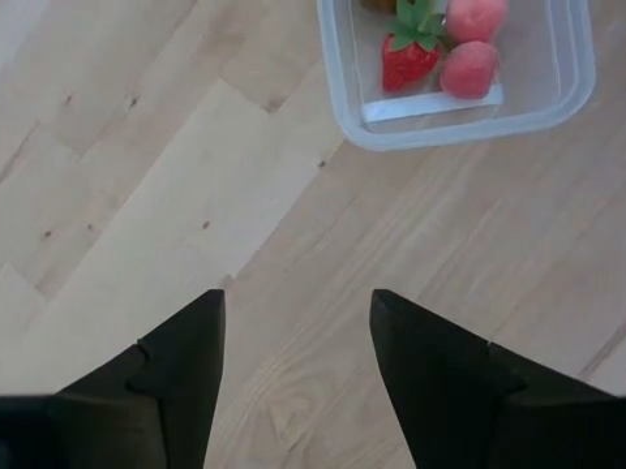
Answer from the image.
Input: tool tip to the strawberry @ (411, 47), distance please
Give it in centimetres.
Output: approximately 18.8cm
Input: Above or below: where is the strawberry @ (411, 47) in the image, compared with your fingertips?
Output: above
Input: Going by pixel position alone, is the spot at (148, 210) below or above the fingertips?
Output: above
